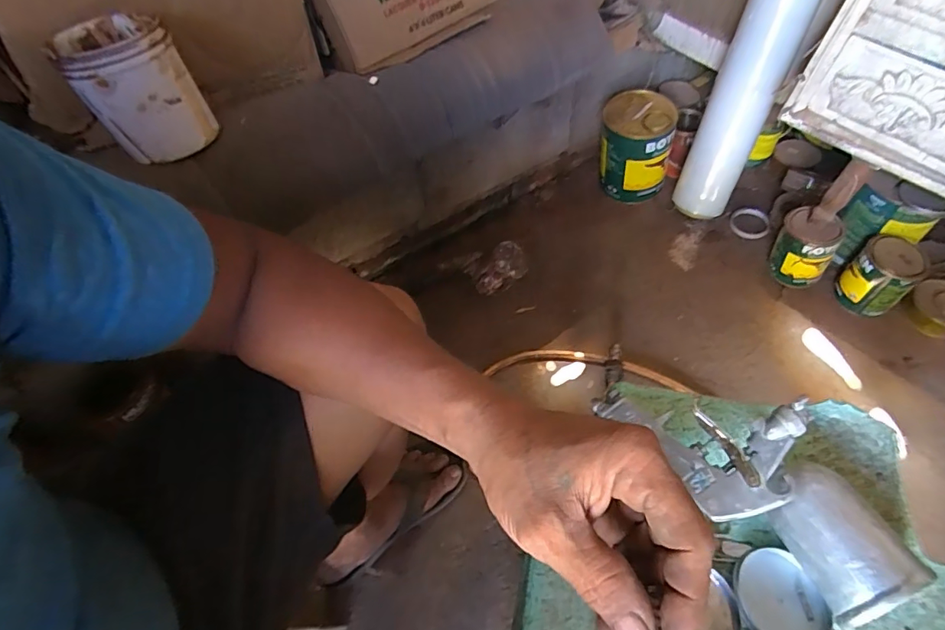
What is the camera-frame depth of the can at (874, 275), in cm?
94.3
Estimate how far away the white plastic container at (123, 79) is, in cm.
56.9
